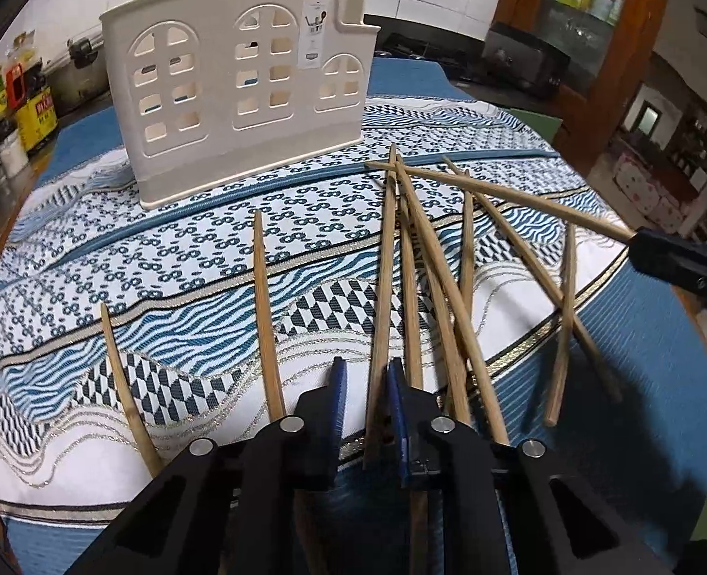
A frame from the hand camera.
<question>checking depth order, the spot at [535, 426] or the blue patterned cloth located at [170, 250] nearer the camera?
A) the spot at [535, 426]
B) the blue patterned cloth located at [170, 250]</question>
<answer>A) the spot at [535, 426]</answer>
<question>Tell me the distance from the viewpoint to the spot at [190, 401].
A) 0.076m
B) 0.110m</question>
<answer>B) 0.110m</answer>
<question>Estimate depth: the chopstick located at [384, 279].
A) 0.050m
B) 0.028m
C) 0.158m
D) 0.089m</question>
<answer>C) 0.158m</answer>
